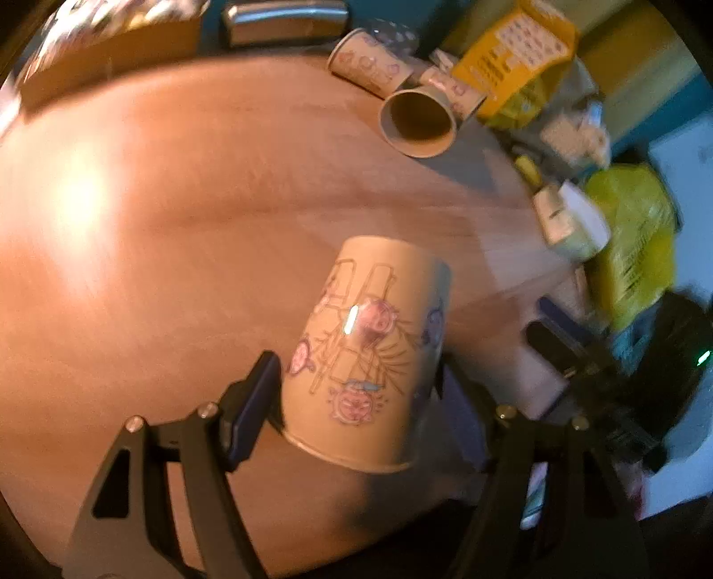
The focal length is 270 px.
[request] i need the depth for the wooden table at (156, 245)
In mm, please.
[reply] Approx. 138 mm.
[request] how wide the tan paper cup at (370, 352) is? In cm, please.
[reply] Approx. 5.7 cm.
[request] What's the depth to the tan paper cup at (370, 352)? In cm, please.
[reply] Approx. 9.5 cm.
